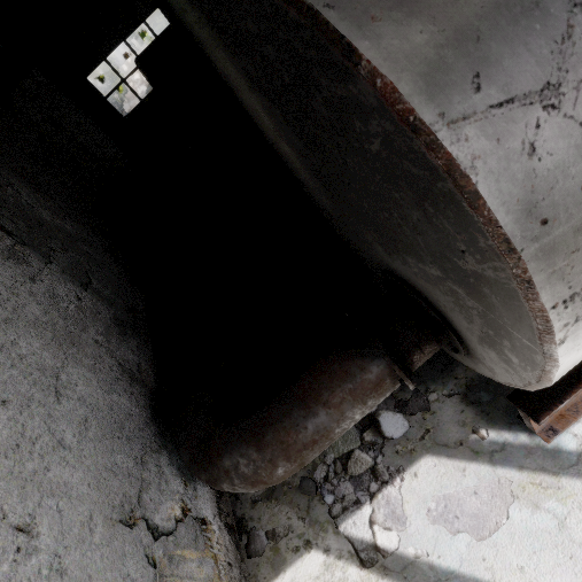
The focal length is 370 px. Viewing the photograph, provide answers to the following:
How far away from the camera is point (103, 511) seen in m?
2.63

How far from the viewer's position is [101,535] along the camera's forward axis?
2487mm

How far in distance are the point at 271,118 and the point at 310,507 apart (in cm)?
338

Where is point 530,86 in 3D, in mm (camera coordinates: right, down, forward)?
(707, -609, 1119)

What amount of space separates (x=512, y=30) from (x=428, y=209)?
1.95ft

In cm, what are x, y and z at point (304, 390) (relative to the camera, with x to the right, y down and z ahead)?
(9, 74, 280)

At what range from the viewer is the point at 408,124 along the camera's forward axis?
1.15 m

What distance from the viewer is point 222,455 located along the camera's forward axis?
114 inches

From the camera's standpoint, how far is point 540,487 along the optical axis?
2.73m

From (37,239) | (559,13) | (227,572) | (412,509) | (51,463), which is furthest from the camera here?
(37,239)

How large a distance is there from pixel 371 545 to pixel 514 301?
2561 millimetres

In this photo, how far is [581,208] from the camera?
1247 mm

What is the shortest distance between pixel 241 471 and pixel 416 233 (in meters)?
2.16

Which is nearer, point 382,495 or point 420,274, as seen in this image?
point 420,274

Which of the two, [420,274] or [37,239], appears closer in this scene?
[420,274]

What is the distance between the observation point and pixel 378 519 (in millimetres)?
3150

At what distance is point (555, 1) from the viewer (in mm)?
1094

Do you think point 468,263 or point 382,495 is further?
point 382,495

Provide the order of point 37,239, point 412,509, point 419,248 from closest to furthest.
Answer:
point 419,248 < point 412,509 < point 37,239

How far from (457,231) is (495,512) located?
7.88 feet

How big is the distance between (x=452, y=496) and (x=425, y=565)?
0.52 meters

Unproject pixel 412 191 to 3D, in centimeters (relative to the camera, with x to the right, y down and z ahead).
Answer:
(48, -40, 148)

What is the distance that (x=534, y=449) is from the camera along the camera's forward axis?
288 centimetres
